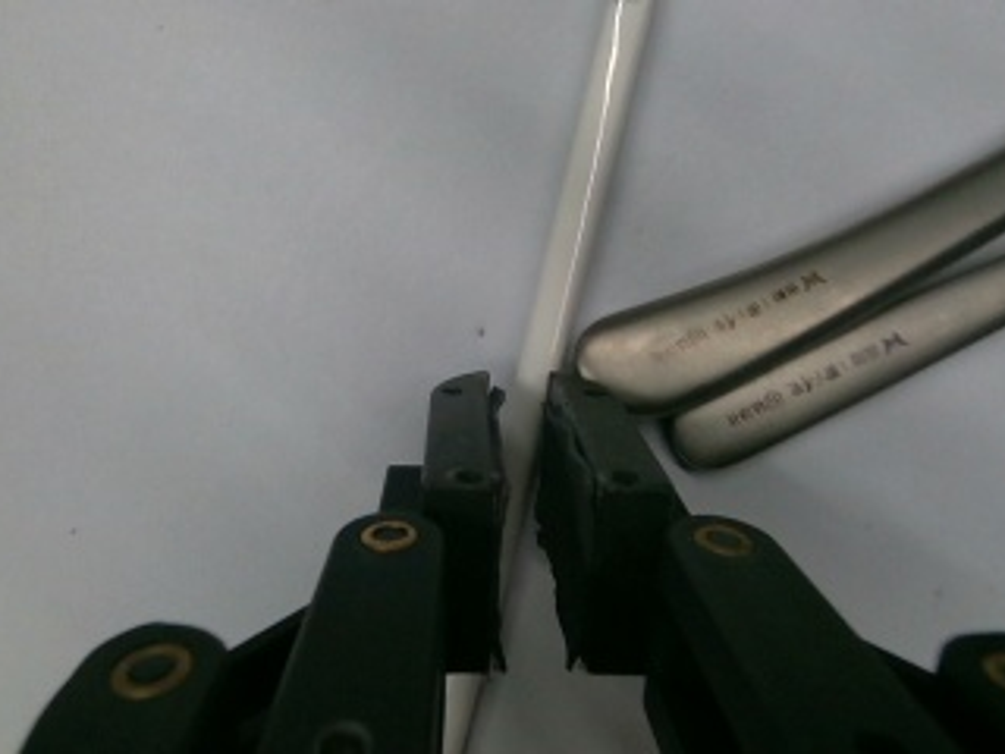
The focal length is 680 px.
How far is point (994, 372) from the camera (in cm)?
10.9
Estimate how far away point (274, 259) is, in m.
0.12
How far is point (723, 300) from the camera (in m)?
0.11
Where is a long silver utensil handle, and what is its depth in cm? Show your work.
Pixel: (849, 369)
Edge pixels: (882, 311), (912, 370)
Apparent size = sqrt((912 - 882)**2 + (370 - 311)**2) = 66 px
True size ~ 1.0 cm
Distance = focal length * true size / apparent size = 680 * 1.0 / 66 = 10.3 cm
